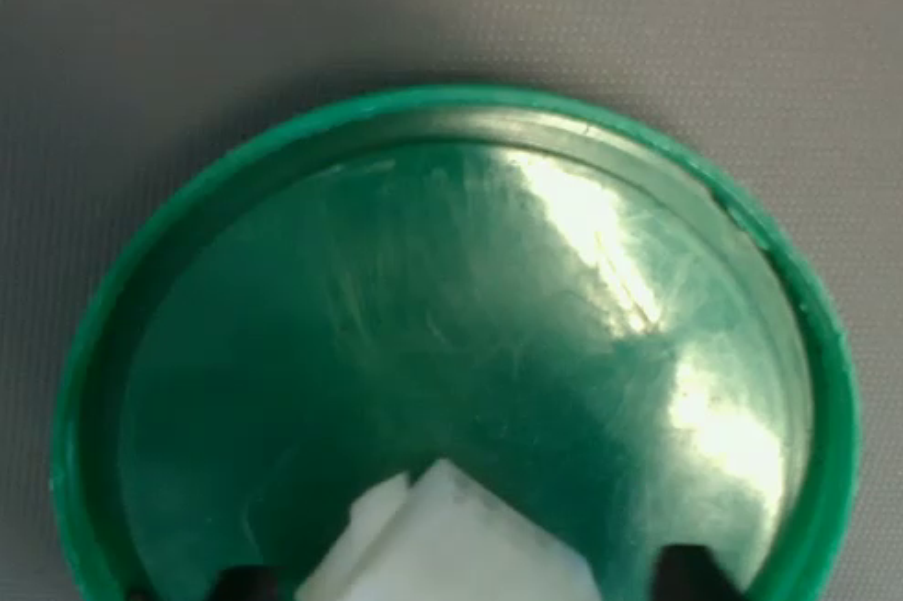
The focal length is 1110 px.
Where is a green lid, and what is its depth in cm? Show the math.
Location: (510, 283)
Opposite edges: (89, 310), (843, 528)
Size in the image = sqrt((843 - 89)**2 + (528 - 310)**2) = 785 px
Physical size ~ 9.7 cm
Depth = focal length * physical size / size in the image = 1110 * 9.7 / 785 = 13.7 cm
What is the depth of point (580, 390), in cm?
13.7
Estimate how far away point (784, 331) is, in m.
0.137
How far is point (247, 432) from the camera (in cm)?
13.8
